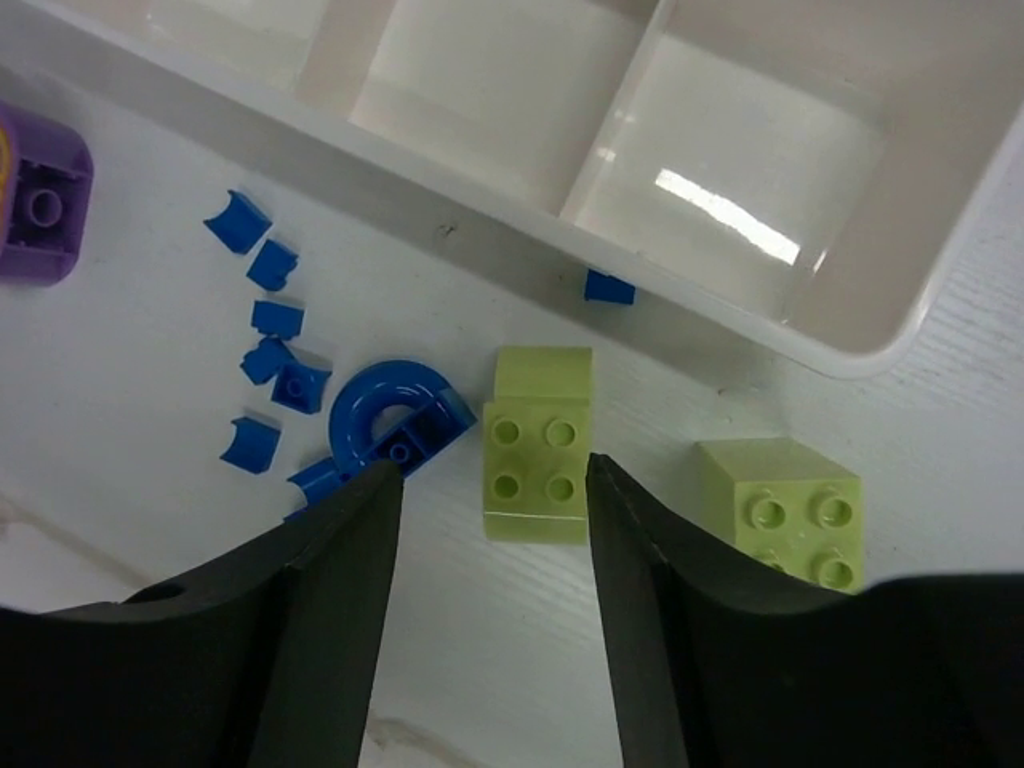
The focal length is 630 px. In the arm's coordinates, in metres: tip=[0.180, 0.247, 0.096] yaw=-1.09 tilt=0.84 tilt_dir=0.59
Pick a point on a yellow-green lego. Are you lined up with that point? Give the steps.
Yellow-green lego: at (538, 415)
Going straight down, the gripper lands at: (513, 448)
Offset right in the picture ≈ 0.008 m
Offset up in the picture ≈ 0.009 m
Picture right, in the arm's axes = (cos(yaw), sin(yaw)) = (cos(-1.09), sin(-1.09)) = (0.462, -0.887)
Picture up, in the arm's axes = (-sin(yaw), cos(yaw)) = (0.887, 0.462)
Move = offset right × picture right + offset up × picture up = 0.008 × (0.462, -0.887) + 0.009 × (0.887, 0.462) = (0.012, -0.003) m
New position = tip + move = (0.180, 0.247) + (0.012, -0.003) = (0.192, 0.244) m
Length of the move = √(0.012² + (-0.003)²) = 0.012 m
Lined up (within 0.02 m)? 0.012 < 0.02, so yes
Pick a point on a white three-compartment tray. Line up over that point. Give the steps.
White three-compartment tray: at (776, 164)
Going straight down, the gripper lands at: (513, 448)
Offset right in the picture ≈ 0.083 m
Offset up in the picture ≈ 0.088 m
Picture right, in the arm's axes = (cos(yaw), sin(yaw)) = (cos(-1.09), sin(-1.09)) = (0.462, -0.887)
Picture up, in the arm's axes = (-sin(yaw), cos(yaw)) = (0.887, 0.462)
Move = offset right × picture right + offset up × picture up = 0.083 × (0.462, -0.887) + 0.088 × (0.887, 0.462) = (0.116, -0.033) m
New position = tip + move = (0.180, 0.247) + (0.116, -0.033) = (0.296, 0.214) m
Length of the move = √(0.116² + (-0.033)²) = 0.121 m
Lined up already (within 0.02 m)? 0.121 ≥ 0.02, so no
